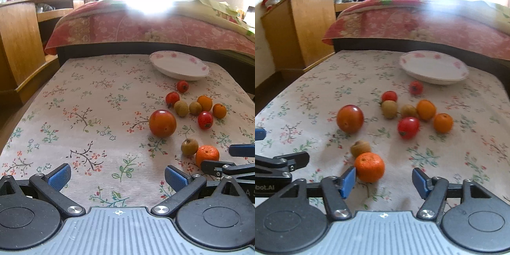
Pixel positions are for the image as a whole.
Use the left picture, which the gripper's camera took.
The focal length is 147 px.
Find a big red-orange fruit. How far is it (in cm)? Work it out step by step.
Location: (162, 123)
Edge pixels: (161, 109), (163, 137)
Size in pixels = √((163 − 161)² + (137 − 109)²) = 28 px
Real size ≈ 4.2 cm
Depth = focal length × real size / size in pixels = 147 × 4.2 / 28 = 22.1 cm
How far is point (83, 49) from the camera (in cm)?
45.0
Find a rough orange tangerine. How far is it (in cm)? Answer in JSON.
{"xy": [207, 155], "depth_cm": 17.0}
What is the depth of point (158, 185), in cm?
17.3
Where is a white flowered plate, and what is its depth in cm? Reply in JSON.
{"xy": [179, 65], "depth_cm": 38.8}
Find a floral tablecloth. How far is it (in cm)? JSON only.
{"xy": [80, 118], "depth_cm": 25.7}
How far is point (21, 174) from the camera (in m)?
0.177
